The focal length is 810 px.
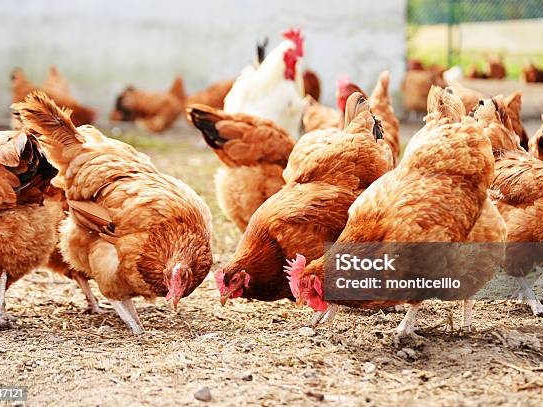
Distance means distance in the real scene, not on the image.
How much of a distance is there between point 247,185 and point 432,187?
2.48 meters

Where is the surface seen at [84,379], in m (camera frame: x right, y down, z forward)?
(-0.91, 0.86, 3.92)

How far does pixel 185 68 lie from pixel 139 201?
930cm

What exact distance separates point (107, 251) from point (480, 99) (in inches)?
113

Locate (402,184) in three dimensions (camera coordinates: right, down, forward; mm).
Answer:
(681, -99, 4194)

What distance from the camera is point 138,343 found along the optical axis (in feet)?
14.9

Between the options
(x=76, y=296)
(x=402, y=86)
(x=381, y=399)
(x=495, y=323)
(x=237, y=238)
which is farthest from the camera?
(x=402, y=86)

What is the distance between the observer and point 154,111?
1281 centimetres

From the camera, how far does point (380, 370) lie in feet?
12.7

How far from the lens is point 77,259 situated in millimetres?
4844

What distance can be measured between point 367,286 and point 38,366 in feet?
5.67

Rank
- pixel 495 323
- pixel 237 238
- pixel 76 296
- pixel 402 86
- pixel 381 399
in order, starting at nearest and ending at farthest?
pixel 381 399 < pixel 495 323 < pixel 76 296 < pixel 237 238 < pixel 402 86

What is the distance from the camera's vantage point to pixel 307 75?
11.9 meters

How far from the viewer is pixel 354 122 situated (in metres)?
5.19

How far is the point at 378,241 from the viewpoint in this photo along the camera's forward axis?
4.04 m

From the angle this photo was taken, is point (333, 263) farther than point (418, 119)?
No

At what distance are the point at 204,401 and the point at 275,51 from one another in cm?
615

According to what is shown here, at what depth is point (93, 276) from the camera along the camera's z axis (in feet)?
15.7

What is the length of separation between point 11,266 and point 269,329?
1.60 meters

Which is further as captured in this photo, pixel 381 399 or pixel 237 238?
pixel 237 238

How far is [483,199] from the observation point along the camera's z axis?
4230mm

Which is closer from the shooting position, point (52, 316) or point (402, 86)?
point (52, 316)

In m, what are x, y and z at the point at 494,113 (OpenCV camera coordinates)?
(1.47, -0.60, 5.33)
